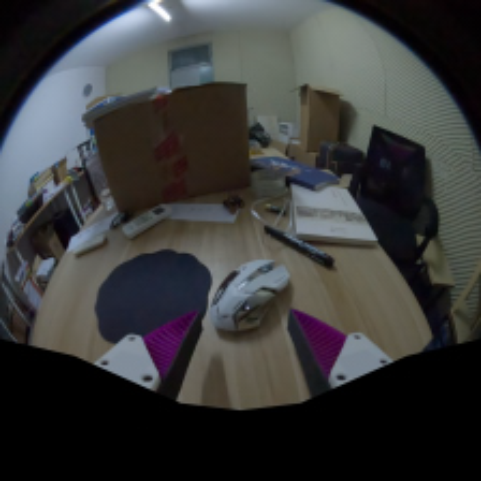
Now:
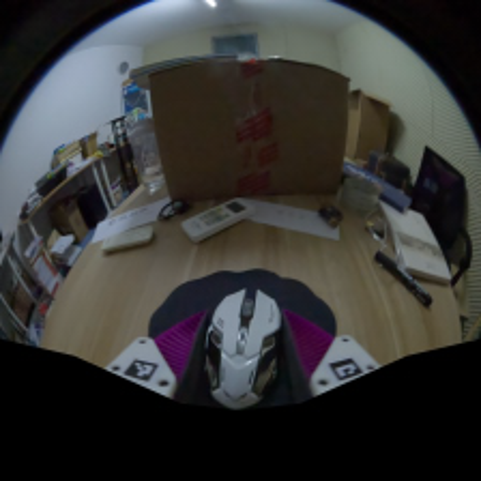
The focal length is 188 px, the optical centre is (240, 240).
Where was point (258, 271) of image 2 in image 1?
[164, 251]
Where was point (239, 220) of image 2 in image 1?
[160, 219]
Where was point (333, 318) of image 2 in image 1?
[210, 276]
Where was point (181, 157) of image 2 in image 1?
[120, 180]
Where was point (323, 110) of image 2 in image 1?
[220, 120]
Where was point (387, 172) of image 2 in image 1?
[338, 160]
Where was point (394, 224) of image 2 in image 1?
[296, 200]
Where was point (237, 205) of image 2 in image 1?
[160, 209]
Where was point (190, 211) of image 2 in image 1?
[130, 219]
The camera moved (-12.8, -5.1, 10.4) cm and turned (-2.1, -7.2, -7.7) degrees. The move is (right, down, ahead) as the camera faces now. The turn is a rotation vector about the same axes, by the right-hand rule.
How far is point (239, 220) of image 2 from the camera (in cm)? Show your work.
Same point in image 1: (160, 219)
Lens distortion: too large to triangulate
Depth: about 33.7 cm
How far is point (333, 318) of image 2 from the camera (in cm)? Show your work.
Same point in image 1: (210, 276)
Lens distortion: too large to triangulate
Depth: about 18.8 cm
